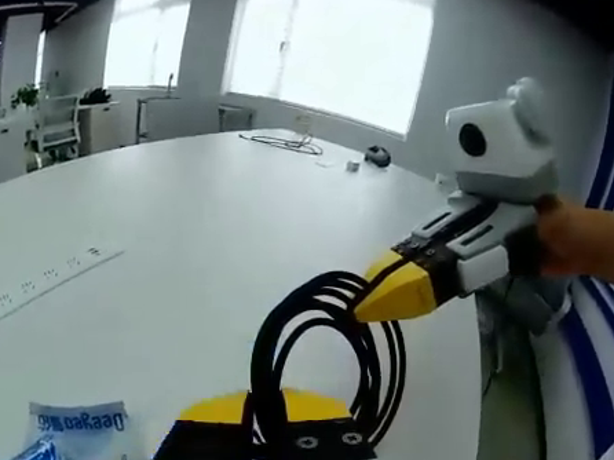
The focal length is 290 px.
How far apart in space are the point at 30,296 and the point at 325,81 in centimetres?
236.5

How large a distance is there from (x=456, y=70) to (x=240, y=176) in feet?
6.18

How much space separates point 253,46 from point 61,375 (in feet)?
9.13

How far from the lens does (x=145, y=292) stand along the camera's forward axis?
0.32 metres

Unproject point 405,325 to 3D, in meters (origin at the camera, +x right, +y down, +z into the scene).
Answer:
(0.149, 0.136, 0.396)

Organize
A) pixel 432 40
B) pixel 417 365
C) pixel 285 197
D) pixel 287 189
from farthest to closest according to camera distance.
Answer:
pixel 432 40 > pixel 287 189 > pixel 285 197 > pixel 417 365

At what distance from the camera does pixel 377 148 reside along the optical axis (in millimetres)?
1517

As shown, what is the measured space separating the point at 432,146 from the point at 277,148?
4.269 ft

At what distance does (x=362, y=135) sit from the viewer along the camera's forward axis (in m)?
2.15

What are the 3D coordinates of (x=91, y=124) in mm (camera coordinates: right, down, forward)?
(-2171, -1194, 2271)

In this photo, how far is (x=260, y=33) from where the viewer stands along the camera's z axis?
2191 mm

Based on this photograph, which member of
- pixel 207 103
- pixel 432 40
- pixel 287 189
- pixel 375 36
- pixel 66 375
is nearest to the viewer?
pixel 66 375

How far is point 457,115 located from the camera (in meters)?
0.17

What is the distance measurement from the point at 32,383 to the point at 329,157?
4.346 feet

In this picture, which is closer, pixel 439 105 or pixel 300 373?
pixel 300 373

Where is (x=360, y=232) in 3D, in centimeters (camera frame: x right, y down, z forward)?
(12.0, 0.3, 65.2)

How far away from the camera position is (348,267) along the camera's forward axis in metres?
0.50

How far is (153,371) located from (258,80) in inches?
103.39

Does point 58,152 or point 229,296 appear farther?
point 58,152

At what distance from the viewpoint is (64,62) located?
3273 millimetres

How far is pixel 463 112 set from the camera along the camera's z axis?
0.542 ft

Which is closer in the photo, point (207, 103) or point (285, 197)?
point (285, 197)

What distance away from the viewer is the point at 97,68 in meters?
3.05
